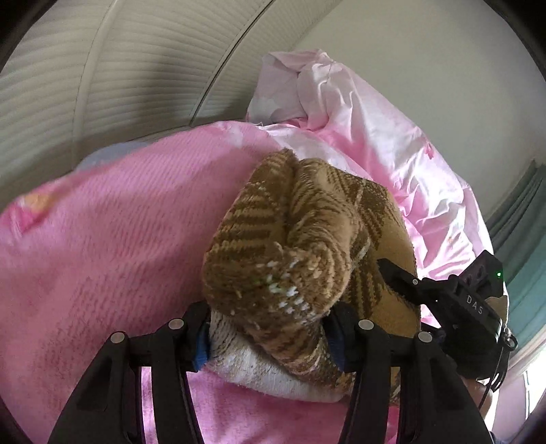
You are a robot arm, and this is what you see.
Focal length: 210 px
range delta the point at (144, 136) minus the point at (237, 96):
-0.427 m.
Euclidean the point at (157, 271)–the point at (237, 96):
1.621 m.
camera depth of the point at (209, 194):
0.136 m.
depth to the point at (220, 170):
0.156 m.
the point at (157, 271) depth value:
0.095 m.
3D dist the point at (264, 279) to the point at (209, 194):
0.088 m.
